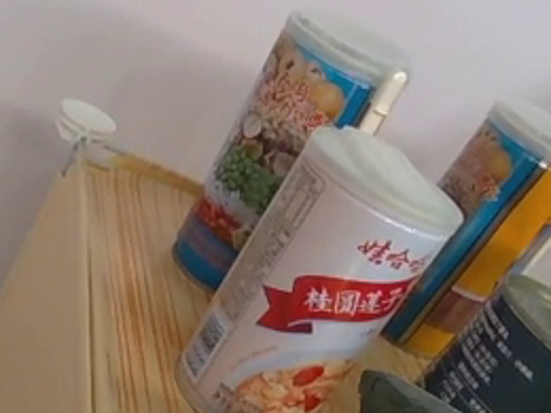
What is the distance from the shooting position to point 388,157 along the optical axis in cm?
33.8

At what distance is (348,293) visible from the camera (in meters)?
0.314

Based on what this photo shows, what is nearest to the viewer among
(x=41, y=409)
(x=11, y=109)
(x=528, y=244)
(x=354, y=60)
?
(x=41, y=409)

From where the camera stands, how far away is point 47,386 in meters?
0.339

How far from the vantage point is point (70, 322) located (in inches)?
13.52

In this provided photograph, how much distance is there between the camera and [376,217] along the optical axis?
11.94 inches

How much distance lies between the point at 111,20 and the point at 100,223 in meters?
0.204

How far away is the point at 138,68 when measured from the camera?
23.75 inches

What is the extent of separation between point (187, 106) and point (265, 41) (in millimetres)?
74

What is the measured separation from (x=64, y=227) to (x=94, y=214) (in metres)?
0.017

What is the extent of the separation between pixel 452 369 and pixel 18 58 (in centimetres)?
39.3

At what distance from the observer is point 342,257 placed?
0.309 meters

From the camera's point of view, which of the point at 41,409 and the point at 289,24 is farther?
the point at 289,24

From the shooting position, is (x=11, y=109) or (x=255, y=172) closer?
(x=255, y=172)

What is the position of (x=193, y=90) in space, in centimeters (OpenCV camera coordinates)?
(-6.2, -8.6, 62.5)

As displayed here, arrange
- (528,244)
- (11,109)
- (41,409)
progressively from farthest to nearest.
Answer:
(11,109) > (528,244) > (41,409)

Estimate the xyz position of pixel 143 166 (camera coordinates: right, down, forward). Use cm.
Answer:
(-8.3, -2.5, 51.5)

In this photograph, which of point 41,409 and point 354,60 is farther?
point 354,60

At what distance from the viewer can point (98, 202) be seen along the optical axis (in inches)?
17.78

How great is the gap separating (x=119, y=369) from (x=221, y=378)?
0.042 m

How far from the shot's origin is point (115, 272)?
0.396 metres

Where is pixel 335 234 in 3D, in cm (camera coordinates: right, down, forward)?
(2.1, 1.0, 30.7)

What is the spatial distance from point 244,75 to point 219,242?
22.9cm
